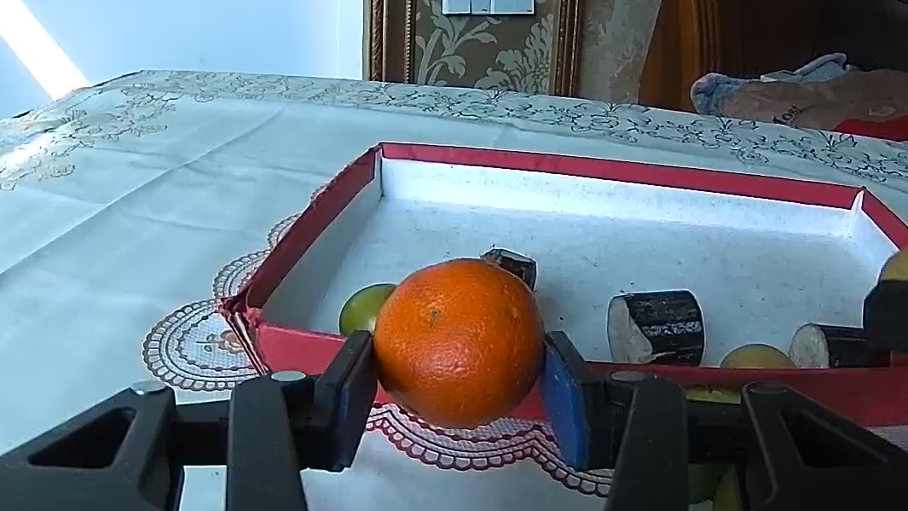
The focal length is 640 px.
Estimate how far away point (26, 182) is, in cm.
39.1
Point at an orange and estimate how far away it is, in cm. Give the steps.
Position in the image: (457, 331)
Edge pixels: (378, 360), (543, 327)
Size in the image = sqrt((543 - 378)^2 + (360 - 327)^2) = 168 px
Real size: about 3.9 cm
Depth = focal length * real size / size in the image = 640 * 3.9 / 168 = 14.9 cm
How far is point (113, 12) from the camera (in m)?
0.79
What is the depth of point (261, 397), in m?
0.10
